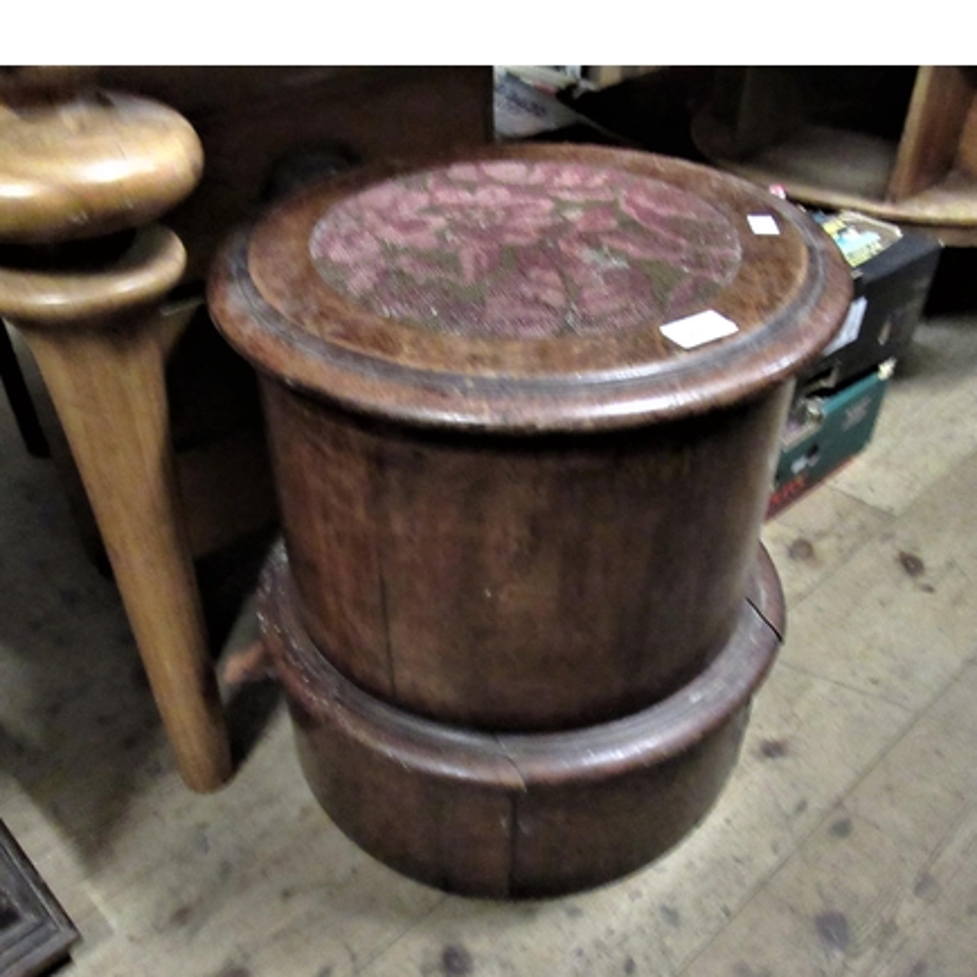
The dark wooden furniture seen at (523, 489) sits 38 inches from the camera.
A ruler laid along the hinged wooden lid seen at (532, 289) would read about 16 inches.
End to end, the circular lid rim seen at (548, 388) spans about 14 inches.
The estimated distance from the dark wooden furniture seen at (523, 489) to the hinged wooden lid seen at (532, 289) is 5 inches.
